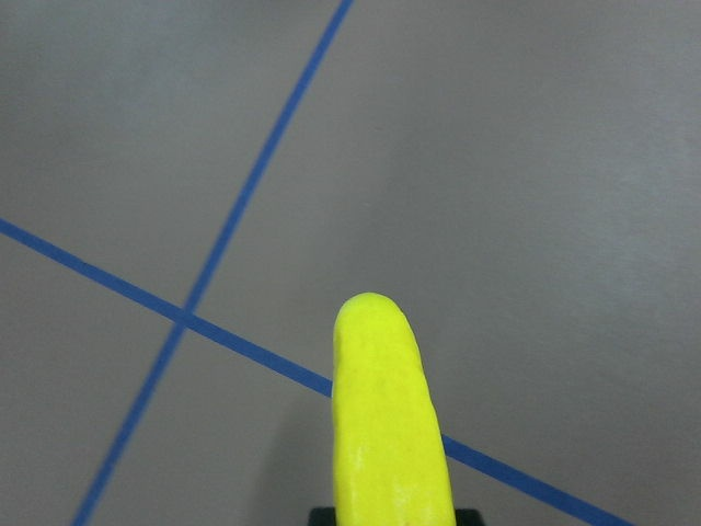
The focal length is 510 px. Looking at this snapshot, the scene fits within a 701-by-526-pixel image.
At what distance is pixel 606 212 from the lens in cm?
33.1

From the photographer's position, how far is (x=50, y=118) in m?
0.415

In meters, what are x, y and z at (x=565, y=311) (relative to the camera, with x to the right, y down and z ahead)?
(0.135, 0.032, 0.317)

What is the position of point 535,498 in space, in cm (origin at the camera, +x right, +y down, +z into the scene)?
(10.6, 13.6, 29.0)

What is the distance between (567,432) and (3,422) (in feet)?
1.216

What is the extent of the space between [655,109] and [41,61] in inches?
19.25

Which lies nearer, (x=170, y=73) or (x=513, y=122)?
(x=513, y=122)

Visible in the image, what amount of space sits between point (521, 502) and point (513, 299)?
0.119 m

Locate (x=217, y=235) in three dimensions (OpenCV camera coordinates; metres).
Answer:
(-0.096, -0.019, 0.364)

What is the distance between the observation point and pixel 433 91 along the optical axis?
37.4 centimetres

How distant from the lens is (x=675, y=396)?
0.295 metres

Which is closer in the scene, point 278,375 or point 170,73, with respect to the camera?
point 278,375

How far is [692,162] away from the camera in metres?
0.333

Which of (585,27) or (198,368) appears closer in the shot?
(198,368)

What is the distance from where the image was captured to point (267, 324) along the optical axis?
34.1 centimetres

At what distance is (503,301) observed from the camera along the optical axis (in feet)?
1.063

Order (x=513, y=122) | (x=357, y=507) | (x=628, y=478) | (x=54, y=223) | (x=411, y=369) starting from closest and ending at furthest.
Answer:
(x=357, y=507)
(x=411, y=369)
(x=628, y=478)
(x=513, y=122)
(x=54, y=223)

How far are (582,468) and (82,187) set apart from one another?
397 millimetres

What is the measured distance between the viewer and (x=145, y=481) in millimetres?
322

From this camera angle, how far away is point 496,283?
32.8cm

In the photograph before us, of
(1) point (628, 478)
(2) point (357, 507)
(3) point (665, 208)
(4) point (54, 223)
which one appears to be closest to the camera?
(2) point (357, 507)

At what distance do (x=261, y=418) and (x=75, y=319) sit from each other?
6.16 inches

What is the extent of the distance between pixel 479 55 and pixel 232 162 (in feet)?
0.660
